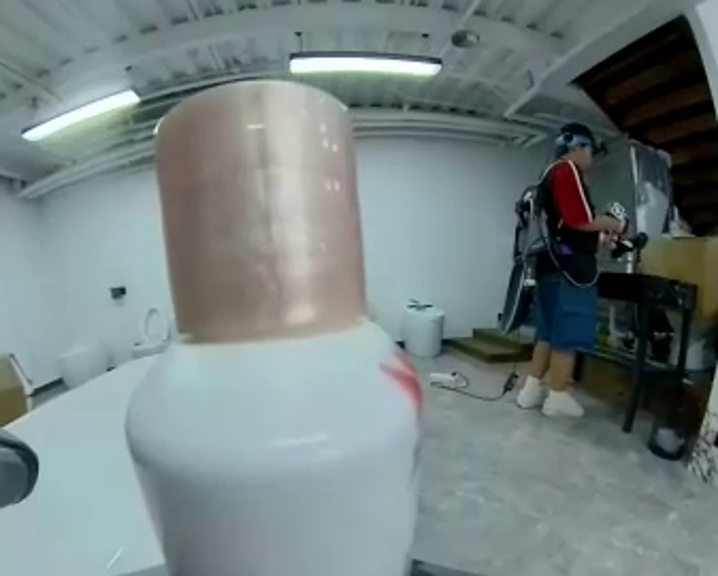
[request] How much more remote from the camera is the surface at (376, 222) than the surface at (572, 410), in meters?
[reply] 2.10 m
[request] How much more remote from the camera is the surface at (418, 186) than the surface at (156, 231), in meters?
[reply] 0.54 m
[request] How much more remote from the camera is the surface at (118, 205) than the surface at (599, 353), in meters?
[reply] 1.38 m
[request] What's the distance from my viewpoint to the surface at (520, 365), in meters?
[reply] 2.89 m
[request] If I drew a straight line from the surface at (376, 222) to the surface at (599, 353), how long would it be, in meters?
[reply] 2.61 m
